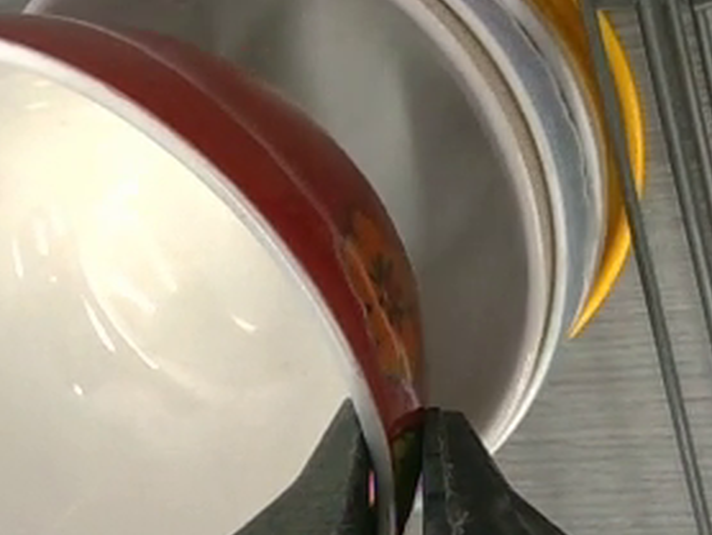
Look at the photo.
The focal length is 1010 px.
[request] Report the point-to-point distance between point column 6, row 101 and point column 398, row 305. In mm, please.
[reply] 69 mm
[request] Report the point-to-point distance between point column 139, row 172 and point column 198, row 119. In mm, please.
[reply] 59 mm
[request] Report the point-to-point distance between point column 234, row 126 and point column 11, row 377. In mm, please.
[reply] 81 mm
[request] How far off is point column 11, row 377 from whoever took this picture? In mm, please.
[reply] 180 mm
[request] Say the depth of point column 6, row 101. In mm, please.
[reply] 158 mm
